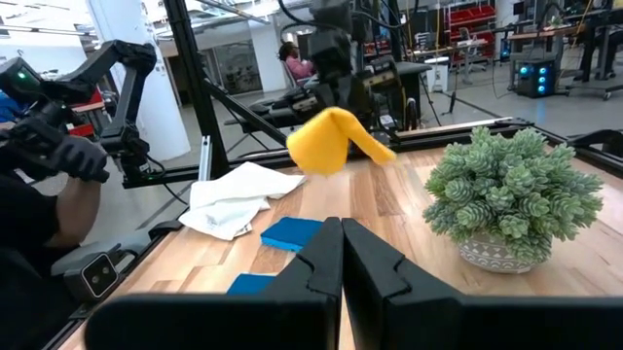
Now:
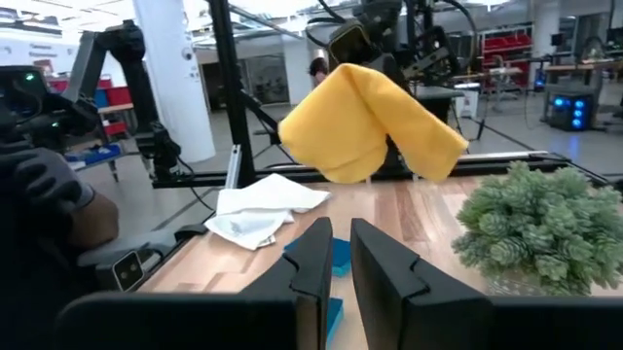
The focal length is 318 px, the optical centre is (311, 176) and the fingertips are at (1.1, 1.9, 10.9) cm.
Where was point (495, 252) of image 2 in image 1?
[462, 217]
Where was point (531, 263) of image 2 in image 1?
[496, 224]
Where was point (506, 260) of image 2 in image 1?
[472, 223]
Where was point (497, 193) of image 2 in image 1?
[461, 160]
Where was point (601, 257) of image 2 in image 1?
[557, 211]
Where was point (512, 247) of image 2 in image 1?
[477, 210]
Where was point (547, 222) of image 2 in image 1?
[507, 182]
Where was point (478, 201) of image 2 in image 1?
[444, 170]
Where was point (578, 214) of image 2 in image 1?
[536, 172]
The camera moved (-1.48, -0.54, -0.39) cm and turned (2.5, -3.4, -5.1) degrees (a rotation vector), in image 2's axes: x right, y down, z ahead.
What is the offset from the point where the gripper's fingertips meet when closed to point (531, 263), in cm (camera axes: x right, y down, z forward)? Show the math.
In image 1: (496, 224)
Lens distortion: small, but the point shifts too little to triangulate reliably
Depth by eye ≈ 26.9 cm
Right of the camera ≈ 18.8 cm
Down from the camera ≈ 7.5 cm
From the fingertips = (right, down, depth) − fingertips = (18.8, 7.5, 26.9) − (1.1, 1.9, 10.9) = (17.7, 5.6, 16.0) cm
Is that point where the fingertips would close? no
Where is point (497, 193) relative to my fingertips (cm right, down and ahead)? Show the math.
In image 1: (461, 160)
Lens distortion: small, but the point shifts too little to triangulate reliably
Depth by eye ≈ 30.7 cm
Right of the camera ≈ 18.1 cm
Down from the camera ≈ 1.7 cm
From the fingertips = (right, down, depth) − fingertips = (18.1, 1.7, 30.7) − (1.1, 1.9, 10.9) = (17.0, -0.2, 19.8) cm
Is that point where the fingertips would close? no
